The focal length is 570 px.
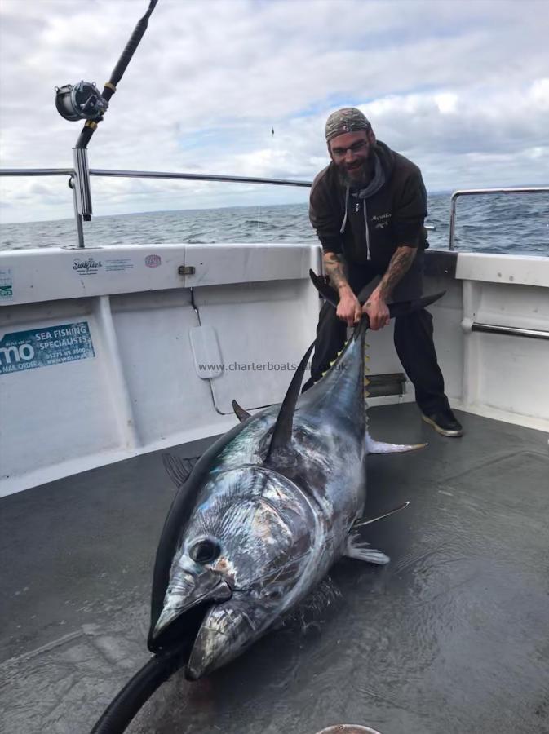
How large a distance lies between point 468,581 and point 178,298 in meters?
2.18

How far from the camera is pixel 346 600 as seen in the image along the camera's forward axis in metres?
1.71

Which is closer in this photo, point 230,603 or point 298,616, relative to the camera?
point 230,603

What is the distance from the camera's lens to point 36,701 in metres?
1.42

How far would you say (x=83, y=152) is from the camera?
2.84 metres

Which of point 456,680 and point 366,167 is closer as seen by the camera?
point 456,680

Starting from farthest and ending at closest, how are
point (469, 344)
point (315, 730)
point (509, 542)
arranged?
point (469, 344) → point (509, 542) → point (315, 730)

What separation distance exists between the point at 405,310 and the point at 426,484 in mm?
859

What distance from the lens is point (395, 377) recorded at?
350cm

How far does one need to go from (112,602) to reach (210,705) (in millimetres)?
539

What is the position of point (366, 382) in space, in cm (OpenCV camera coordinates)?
(41, 7, 255)

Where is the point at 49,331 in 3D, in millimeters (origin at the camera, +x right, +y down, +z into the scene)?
(-1134, -179, 2859)

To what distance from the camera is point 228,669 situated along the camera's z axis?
1.46 m

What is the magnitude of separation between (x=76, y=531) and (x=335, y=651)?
3.77ft

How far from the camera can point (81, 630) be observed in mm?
1661

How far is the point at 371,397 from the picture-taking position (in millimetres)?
3482

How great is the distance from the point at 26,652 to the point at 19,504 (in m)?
0.96

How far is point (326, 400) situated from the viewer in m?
2.11

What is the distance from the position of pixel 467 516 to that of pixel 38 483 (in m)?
1.88

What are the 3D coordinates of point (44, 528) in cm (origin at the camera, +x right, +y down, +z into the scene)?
(-90, 63, 222)

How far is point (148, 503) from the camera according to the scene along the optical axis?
2.37 metres

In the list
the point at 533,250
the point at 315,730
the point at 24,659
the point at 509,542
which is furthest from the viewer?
the point at 533,250

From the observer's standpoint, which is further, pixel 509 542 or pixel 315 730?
pixel 509 542
